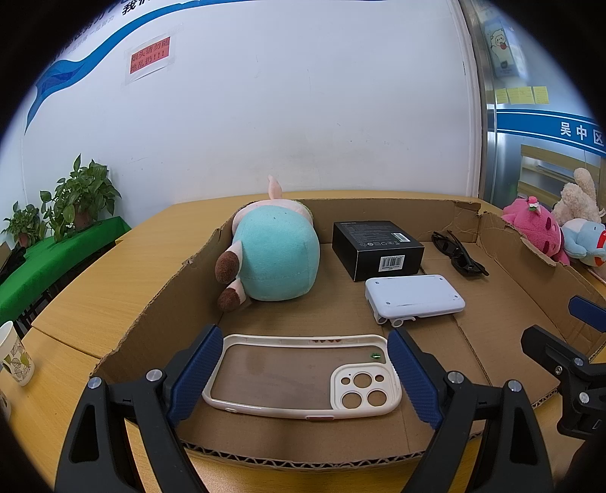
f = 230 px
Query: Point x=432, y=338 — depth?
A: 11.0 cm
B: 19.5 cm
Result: B
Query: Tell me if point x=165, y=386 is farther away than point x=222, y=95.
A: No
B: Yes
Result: A
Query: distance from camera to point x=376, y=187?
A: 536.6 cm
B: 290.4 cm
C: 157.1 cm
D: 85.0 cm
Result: D
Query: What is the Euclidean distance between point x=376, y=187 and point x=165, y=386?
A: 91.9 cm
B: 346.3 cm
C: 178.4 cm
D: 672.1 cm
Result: A
